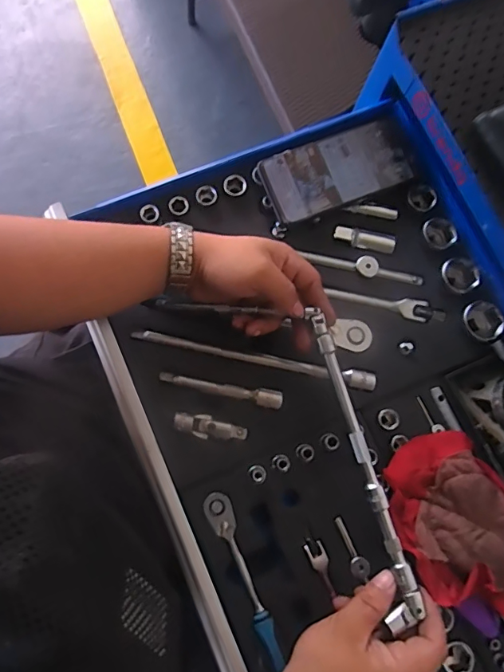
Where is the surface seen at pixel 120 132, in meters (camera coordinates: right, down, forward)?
(-0.406, -0.627, 1.431)

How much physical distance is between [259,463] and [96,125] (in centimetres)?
133.8

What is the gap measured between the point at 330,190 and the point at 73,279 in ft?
0.916

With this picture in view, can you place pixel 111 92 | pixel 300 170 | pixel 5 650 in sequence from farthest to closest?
pixel 111 92, pixel 300 170, pixel 5 650

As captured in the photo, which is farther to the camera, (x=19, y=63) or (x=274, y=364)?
(x=19, y=63)

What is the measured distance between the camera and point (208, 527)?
437mm

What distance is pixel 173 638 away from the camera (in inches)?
10.93

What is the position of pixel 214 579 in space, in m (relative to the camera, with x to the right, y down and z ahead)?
(-0.033, 0.216, 0.419)

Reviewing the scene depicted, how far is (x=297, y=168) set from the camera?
49.6cm

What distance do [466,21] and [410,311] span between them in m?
0.290

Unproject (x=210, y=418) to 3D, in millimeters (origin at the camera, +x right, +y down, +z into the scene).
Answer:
(-41, 80, 456)

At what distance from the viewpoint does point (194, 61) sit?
1629mm

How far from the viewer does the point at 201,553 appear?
42.7 centimetres

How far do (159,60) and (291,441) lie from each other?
147.9cm

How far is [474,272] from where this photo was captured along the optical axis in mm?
504

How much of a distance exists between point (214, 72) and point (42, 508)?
5.715ft

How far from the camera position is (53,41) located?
152.7 centimetres

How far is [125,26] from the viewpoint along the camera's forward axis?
155.4 cm

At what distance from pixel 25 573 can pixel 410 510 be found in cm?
35.5

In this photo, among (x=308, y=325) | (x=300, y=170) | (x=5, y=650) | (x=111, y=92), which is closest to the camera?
(x=5, y=650)

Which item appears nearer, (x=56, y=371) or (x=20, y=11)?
(x=56, y=371)

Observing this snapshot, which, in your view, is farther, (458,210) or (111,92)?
(111,92)

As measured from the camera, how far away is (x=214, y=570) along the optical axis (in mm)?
423
